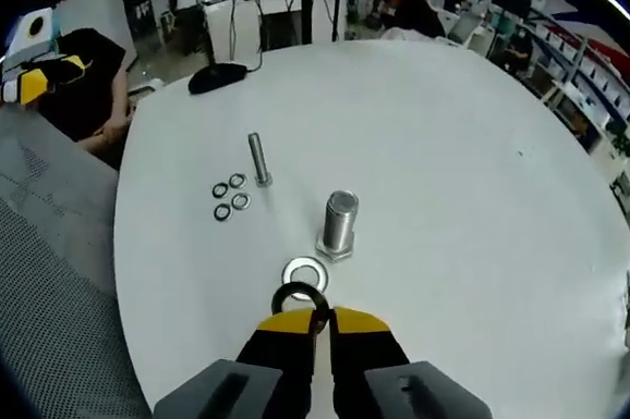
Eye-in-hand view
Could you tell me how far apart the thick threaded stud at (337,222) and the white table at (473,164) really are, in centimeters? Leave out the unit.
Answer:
23.7
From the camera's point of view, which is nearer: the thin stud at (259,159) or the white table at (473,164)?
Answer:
thin stud
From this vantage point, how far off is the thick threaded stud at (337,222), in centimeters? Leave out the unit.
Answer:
14.2
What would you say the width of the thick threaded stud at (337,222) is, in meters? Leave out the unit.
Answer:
0.019
